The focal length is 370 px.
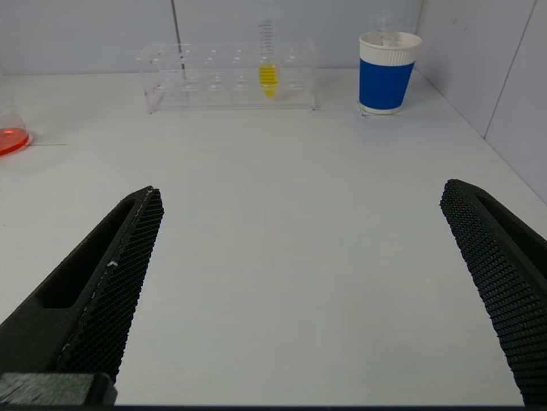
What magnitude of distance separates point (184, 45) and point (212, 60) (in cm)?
5.2

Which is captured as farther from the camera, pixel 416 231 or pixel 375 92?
pixel 375 92

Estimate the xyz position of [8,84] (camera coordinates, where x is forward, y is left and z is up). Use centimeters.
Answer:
(62.6, 44.8, 20.4)

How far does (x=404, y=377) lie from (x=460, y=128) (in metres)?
0.358

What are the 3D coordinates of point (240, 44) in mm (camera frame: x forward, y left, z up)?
(637, 56, 275)

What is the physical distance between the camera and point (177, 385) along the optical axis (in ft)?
0.708

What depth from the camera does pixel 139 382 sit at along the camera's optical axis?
0.217 metres

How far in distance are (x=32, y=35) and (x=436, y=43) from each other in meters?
0.661

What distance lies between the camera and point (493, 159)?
41.0cm

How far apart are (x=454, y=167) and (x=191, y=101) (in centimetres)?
35.7

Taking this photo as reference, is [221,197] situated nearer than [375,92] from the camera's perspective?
Yes

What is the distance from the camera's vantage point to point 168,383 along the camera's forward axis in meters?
0.216

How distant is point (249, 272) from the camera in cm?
28.5

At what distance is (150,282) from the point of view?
278 millimetres

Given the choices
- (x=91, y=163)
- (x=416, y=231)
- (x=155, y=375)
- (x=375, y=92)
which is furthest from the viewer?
(x=375, y=92)

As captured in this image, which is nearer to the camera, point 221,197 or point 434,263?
point 434,263

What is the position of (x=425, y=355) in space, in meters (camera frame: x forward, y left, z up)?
(0.227, -0.094, -0.093)

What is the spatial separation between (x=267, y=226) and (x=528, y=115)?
0.286m

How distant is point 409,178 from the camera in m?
0.381

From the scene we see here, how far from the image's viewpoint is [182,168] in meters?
0.404

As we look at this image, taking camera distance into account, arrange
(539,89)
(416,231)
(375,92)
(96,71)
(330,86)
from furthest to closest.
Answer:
(96,71)
(330,86)
(375,92)
(539,89)
(416,231)

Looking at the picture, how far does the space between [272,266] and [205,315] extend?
0.209ft

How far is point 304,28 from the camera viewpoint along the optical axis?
2.057ft
